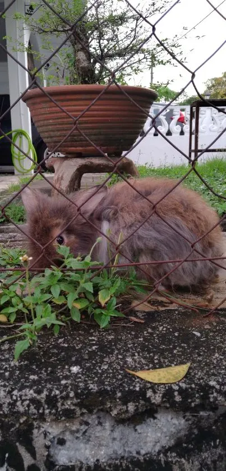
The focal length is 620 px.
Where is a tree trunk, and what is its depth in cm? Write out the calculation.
Pixel: (82, 58)
Opposite edges: (79, 25), (86, 83)
Size in pixels = √((86 − 79)² + (83 − 25)²) = 58 px
True size ≈ 17.0 cm
Depth = focal length × true size ÷ size in pixels = 620 × 17.0 ÷ 58 = 181.7 cm
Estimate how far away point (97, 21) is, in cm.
168.5
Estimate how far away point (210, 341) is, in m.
0.973
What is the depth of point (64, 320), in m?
0.999
